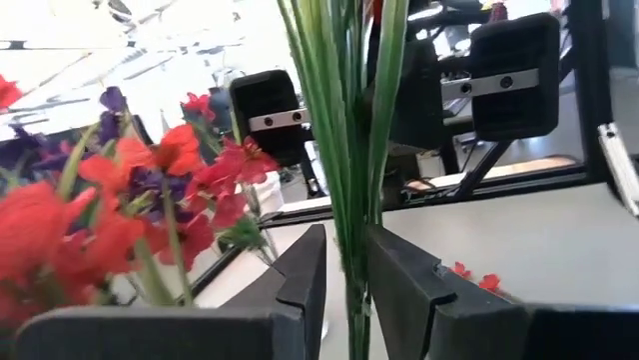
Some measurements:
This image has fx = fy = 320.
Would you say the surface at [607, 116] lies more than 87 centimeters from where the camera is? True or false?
false

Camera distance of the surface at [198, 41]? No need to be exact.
It's 358 centimeters away.

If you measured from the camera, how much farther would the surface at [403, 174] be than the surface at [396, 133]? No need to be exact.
Around 58 centimeters, I think.

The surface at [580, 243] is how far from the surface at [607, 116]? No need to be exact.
Around 24 centimeters.

